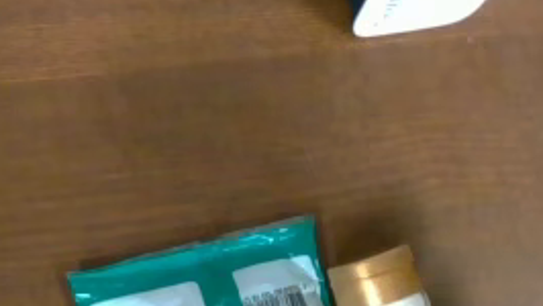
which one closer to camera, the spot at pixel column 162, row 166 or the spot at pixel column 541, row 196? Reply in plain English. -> The nearer one is the spot at pixel column 162, row 166.
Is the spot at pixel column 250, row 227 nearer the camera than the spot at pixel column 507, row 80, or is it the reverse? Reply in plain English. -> The spot at pixel column 250, row 227, it seems.
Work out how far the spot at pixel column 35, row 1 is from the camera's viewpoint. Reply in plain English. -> Looks like 390mm.
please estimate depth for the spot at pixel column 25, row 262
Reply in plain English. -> Approximately 352mm.
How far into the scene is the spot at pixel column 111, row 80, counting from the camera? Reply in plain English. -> Roughly 390mm.
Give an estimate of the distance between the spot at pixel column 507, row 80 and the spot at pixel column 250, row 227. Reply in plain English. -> Around 206mm.
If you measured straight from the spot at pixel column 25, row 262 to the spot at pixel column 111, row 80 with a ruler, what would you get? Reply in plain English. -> I get 115mm.
